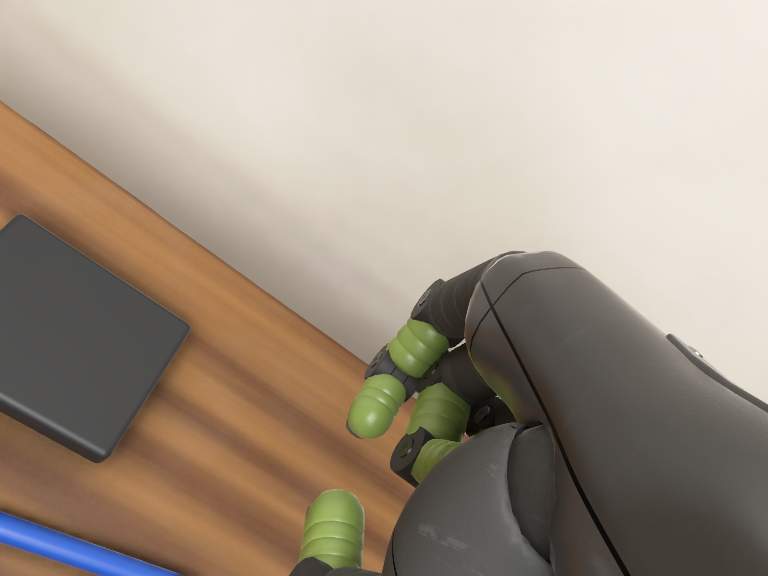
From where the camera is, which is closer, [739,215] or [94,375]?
[94,375]

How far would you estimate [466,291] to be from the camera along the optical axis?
154 millimetres

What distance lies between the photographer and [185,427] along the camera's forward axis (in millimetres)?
357

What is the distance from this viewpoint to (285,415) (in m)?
0.40

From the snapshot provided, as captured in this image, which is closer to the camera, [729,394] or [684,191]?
[729,394]

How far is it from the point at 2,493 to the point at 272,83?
34.5cm

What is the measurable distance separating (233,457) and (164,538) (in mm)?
59

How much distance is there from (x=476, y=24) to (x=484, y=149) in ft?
0.32

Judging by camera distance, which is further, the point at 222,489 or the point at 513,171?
the point at 513,171

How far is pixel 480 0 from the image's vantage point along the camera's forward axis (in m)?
0.40

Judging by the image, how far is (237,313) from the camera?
411 mm

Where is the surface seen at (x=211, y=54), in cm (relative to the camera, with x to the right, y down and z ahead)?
(-13.9, -18.8, 48.7)

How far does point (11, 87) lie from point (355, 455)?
0.48 meters

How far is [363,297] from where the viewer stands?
65.1cm

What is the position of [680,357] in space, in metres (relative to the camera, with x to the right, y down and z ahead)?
(0.049, 0.011, 0.100)

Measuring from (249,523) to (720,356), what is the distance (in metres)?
0.46

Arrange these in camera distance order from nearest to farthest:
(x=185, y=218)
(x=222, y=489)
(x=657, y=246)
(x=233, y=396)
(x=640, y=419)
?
(x=640, y=419) → (x=222, y=489) → (x=233, y=396) → (x=657, y=246) → (x=185, y=218)

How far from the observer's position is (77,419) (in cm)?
29.8

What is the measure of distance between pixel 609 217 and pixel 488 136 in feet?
0.40

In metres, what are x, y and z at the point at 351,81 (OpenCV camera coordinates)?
(-0.025, -0.160, 0.470)

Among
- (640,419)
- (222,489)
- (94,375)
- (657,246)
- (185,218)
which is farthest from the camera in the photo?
(185,218)

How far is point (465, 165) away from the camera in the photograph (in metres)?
0.50

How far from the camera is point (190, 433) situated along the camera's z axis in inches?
14.06
